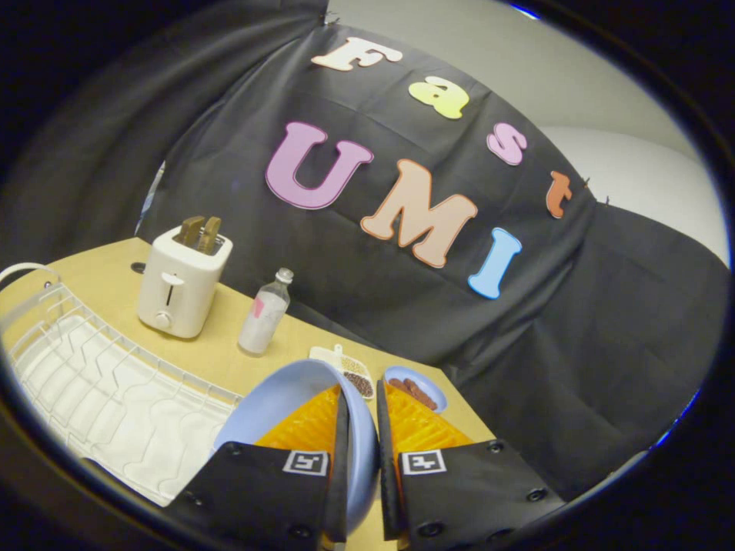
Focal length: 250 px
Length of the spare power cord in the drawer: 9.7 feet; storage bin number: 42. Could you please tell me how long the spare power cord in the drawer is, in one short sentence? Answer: The spare power cord in the drawer is 9.7 feet long.
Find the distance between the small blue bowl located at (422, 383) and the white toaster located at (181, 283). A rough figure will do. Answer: 0.65 m.
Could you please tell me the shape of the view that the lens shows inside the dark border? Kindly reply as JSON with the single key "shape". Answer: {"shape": "round"}
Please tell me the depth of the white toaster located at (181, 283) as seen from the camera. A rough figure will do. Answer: 0.31 m.
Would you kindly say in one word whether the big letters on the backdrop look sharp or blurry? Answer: Sharp
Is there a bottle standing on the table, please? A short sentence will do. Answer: Yes, there is a bottle standing on the table.
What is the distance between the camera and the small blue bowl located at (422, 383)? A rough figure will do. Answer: 0.64 m.
